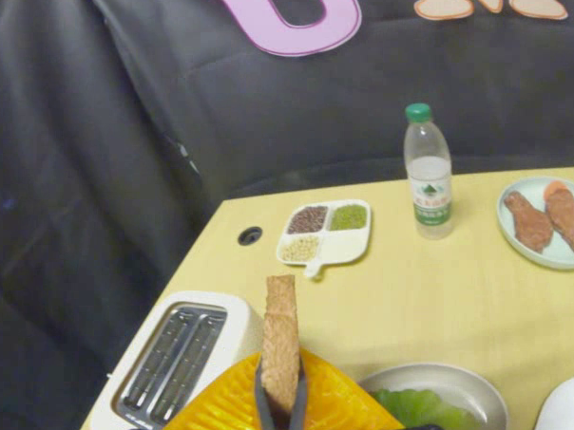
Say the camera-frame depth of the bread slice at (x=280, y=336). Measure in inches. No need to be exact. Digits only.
5
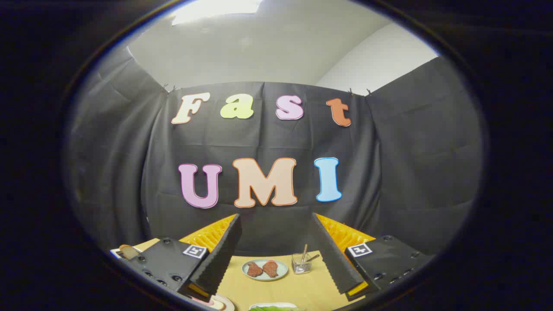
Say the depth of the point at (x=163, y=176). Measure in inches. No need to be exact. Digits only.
26
